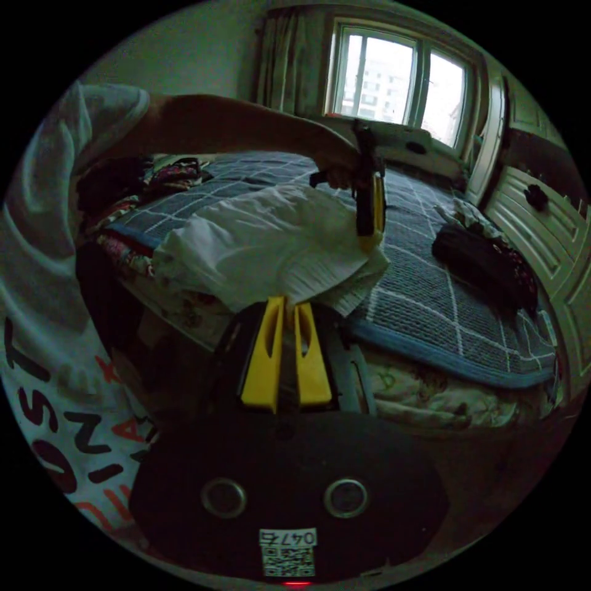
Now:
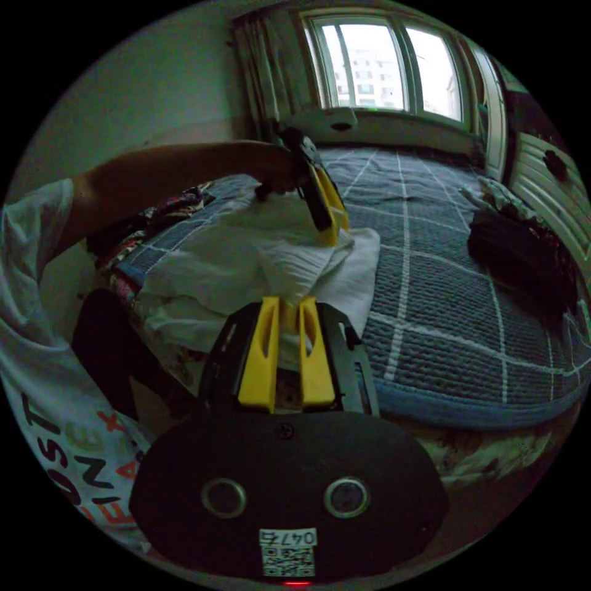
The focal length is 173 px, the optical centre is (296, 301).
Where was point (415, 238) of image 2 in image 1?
[389, 235]
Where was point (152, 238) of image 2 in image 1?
[148, 204]
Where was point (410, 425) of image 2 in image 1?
[387, 355]
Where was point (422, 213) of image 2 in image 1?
[398, 219]
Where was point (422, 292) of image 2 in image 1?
[391, 270]
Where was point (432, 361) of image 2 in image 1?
[400, 313]
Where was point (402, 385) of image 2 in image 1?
[379, 325]
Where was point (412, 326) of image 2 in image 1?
[383, 290]
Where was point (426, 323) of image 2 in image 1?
[395, 290]
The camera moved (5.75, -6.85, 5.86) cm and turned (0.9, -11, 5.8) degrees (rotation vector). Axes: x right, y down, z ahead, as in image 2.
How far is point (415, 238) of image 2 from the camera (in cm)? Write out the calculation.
In image 1: (389, 235)
Lens distortion: too large to triangulate
Depth by eye ≈ 31.5 cm
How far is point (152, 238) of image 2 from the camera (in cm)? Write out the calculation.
In image 1: (148, 204)
Lens distortion: too large to triangulate
Depth by eye ≈ 55.2 cm
